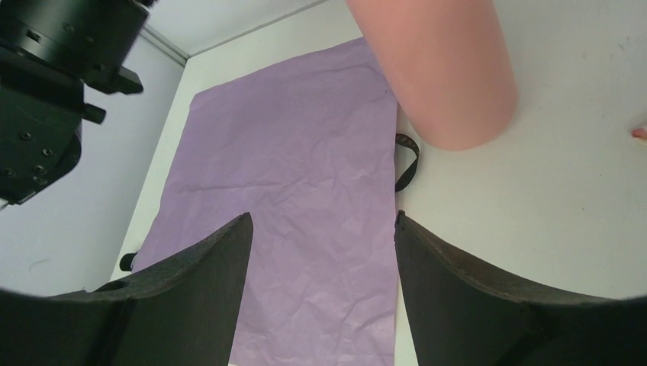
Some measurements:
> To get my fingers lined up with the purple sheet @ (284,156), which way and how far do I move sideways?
Left: 69 mm
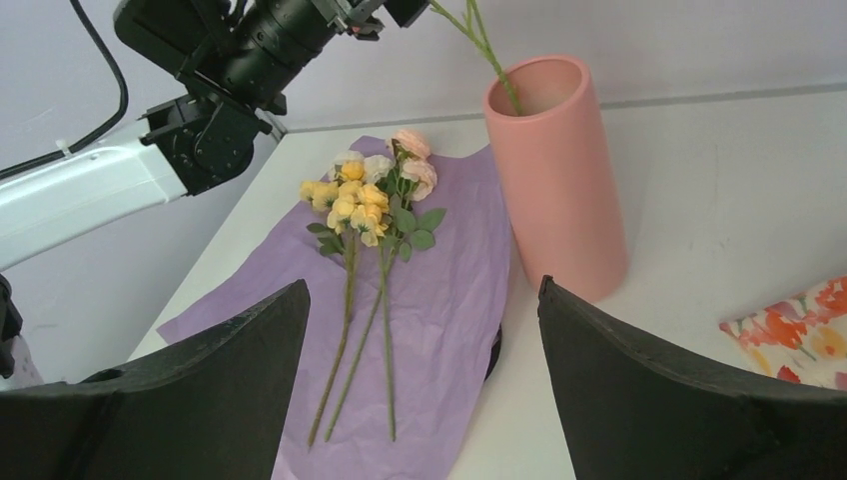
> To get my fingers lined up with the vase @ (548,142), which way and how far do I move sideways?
Right: 97 mm
